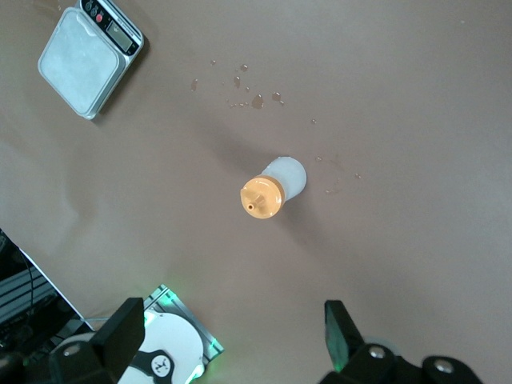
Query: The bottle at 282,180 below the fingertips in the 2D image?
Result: no
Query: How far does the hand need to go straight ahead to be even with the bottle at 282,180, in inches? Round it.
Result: 10 in
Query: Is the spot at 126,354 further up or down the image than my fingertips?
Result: down
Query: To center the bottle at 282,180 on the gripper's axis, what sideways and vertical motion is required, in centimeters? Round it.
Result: right: 5 cm and up: 5 cm
